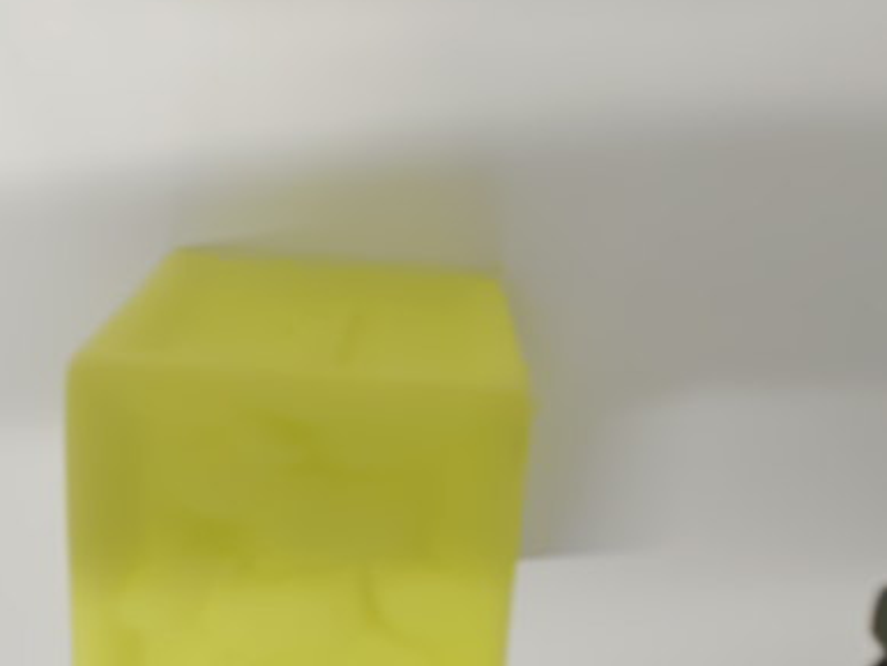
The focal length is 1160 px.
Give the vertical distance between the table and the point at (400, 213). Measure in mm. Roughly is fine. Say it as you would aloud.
zero millimetres
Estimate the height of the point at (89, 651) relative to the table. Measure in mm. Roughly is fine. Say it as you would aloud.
fifty-three millimetres
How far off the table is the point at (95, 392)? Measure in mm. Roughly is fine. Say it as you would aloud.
fifty-three millimetres
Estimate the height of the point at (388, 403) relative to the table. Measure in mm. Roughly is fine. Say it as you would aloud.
fifty-one millimetres
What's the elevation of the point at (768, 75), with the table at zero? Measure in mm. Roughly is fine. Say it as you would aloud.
zero millimetres
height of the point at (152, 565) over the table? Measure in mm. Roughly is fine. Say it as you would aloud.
fifty-three millimetres
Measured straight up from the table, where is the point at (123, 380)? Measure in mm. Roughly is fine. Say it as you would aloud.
fifty-two millimetres
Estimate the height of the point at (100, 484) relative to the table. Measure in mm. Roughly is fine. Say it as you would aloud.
fifty-three millimetres
